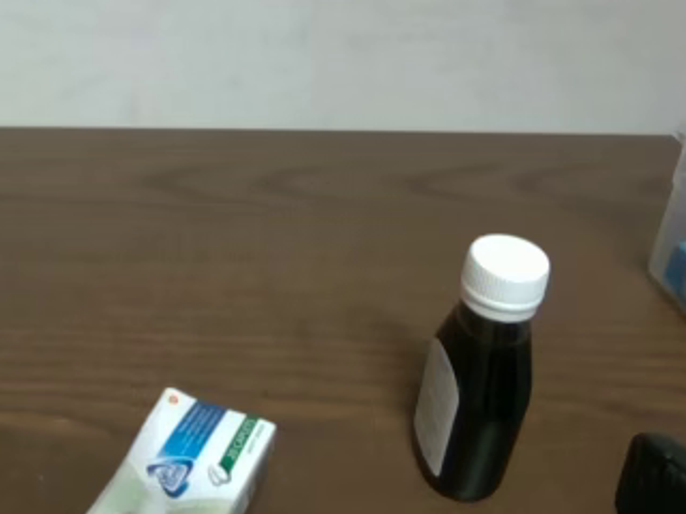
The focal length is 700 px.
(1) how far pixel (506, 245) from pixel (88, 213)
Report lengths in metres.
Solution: 0.319 metres
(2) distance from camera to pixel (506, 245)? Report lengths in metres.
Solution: 0.266 metres
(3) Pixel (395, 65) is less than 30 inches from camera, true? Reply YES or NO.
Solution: YES
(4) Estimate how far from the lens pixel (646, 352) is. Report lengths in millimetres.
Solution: 405 millimetres
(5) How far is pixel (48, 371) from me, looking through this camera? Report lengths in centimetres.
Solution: 34.3 centimetres
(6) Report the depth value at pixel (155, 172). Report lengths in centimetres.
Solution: 53.3 centimetres
